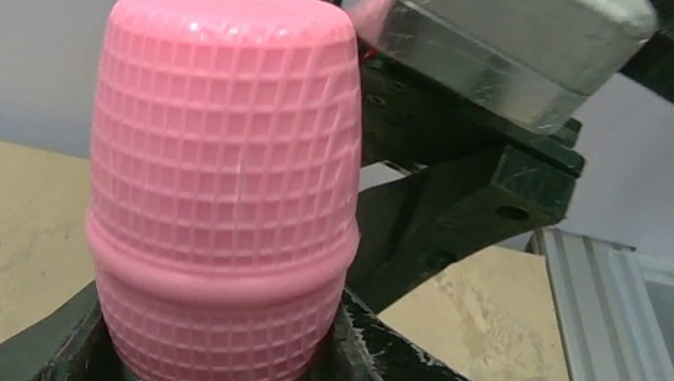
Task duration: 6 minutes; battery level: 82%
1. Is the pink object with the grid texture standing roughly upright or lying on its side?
Roughly upright
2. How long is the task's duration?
The task's duration is 6 minutes.
3. What distance separates the point at (224,189) from the spot at pixel (74,214) (centimetres)? A rough figure will do. Leave out the unit.
53
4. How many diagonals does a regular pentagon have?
A regular pentagon has five diagonals.
5. How far from the camera would you say the point at (224,189) is (centimetres)? A rough figure will do. Leave out the unit.
8
6. How far back from the lens is the spot at pixel (325,237) (centimetres)? A rough figure will do. Leave out the unit.
10
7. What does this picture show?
A pink plastic object with a raised grid pattern fills the left side of the view, with dark gripper parts around it and a beige surface and pale wall behind.
